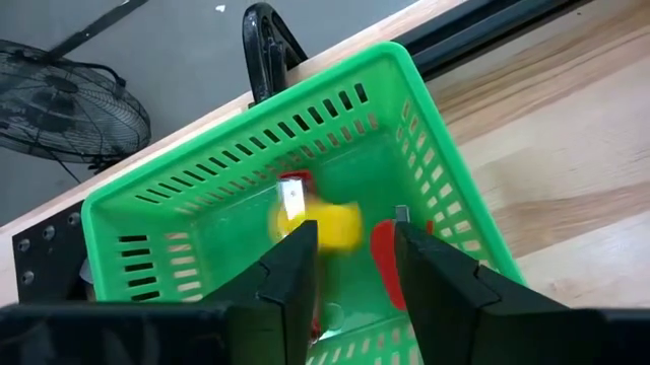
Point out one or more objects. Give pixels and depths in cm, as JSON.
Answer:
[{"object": "green basket", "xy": [305, 132], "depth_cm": 14.1}]

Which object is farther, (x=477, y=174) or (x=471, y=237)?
(x=477, y=174)

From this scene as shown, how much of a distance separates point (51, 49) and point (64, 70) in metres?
0.741

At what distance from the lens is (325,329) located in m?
0.158

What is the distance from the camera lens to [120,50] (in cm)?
145.3

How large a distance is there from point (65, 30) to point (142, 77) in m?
0.597

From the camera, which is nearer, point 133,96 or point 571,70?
point 571,70

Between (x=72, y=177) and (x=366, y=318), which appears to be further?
(x=72, y=177)

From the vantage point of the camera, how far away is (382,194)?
0.159 metres

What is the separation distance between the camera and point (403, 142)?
0.149 m

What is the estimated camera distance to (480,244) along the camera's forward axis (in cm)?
10.4

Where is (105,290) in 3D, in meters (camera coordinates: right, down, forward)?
(-0.090, 0.042, 0.132)

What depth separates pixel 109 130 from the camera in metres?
1.062

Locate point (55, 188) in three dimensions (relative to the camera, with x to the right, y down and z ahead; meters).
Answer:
(-1.085, 0.009, 1.299)

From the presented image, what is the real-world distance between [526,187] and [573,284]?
44 mm

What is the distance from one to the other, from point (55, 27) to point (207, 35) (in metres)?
0.911

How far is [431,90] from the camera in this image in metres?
0.163

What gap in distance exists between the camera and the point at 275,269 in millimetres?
72
